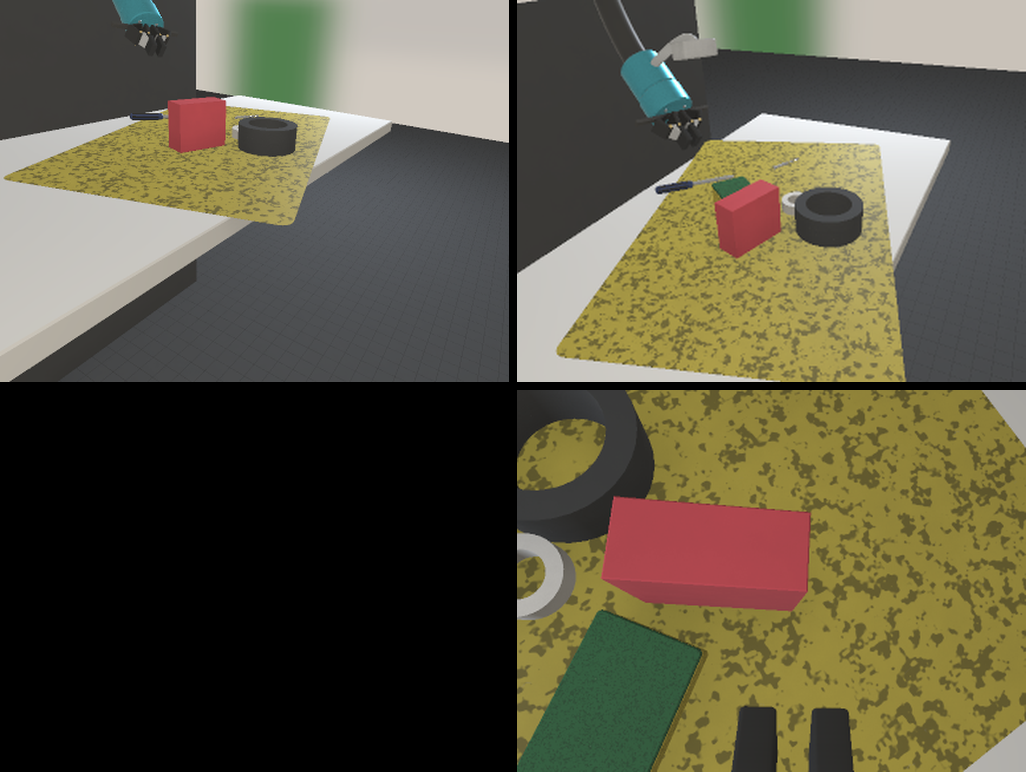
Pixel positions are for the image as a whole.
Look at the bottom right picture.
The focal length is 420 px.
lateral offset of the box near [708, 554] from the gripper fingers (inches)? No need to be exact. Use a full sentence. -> The lateral move that lines the hand up with the box near [708, 554] is 2 inches left.
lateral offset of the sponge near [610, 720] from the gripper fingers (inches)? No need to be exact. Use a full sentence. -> The lateral move that lines the hand up with the sponge near [610, 720] is 4 inches left.
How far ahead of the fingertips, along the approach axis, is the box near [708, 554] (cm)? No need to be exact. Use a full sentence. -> Along the tool axis, the box near [708, 554] sits beyond the tool tip by 10 centimeters.
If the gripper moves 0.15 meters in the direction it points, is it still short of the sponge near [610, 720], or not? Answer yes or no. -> No
